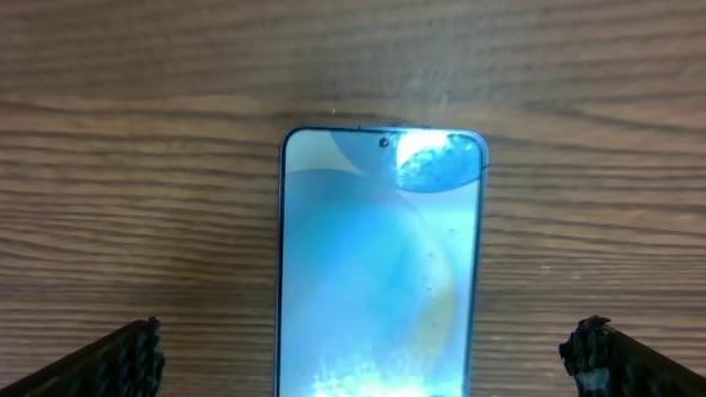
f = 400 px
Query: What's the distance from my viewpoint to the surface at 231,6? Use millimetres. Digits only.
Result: 151
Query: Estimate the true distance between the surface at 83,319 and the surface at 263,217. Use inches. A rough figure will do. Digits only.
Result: 3
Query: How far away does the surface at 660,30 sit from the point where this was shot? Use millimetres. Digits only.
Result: 151
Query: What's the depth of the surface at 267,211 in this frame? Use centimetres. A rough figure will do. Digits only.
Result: 16
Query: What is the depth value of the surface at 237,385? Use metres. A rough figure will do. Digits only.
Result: 0.16
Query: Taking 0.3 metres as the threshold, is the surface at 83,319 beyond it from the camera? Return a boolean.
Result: False
